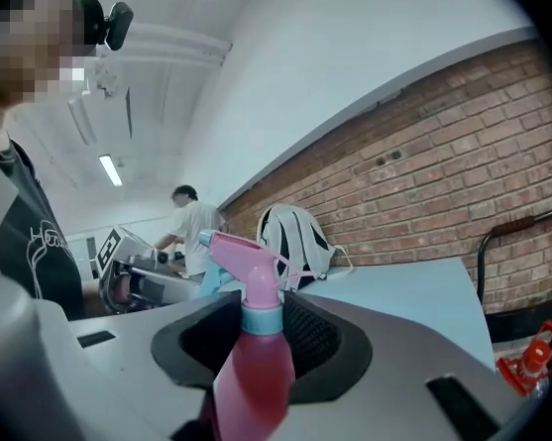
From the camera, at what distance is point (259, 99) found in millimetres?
827

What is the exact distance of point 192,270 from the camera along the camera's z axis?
127.0 cm

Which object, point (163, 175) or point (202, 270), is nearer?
point (202, 270)

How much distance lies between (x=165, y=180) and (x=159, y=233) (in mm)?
1444

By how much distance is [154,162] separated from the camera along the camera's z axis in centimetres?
253.7

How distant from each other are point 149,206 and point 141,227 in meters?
0.579

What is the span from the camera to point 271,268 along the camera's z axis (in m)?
0.109

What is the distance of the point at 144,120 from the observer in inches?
61.22

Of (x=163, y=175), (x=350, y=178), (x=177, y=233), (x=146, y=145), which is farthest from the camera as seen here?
(x=163, y=175)

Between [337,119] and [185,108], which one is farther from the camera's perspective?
[185,108]

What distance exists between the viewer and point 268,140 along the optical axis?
843 millimetres

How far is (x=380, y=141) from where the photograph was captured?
0.542 meters

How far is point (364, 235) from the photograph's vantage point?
0.669 m

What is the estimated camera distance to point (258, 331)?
89 mm

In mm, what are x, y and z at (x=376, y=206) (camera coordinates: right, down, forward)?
(450, -62, 611)

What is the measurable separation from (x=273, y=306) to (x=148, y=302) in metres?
0.143

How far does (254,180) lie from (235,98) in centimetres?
73.7

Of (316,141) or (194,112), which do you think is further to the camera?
(194,112)

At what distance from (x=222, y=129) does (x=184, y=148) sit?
182.2cm

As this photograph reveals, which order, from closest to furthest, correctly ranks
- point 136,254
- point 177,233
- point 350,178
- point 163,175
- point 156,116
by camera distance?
1. point 136,254
2. point 350,178
3. point 177,233
4. point 156,116
5. point 163,175

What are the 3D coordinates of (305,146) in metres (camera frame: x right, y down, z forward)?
(0.165, -0.403, 0.763)

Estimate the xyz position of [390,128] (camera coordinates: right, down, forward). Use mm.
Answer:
(491, -386, 494)

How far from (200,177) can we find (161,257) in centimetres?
199.4
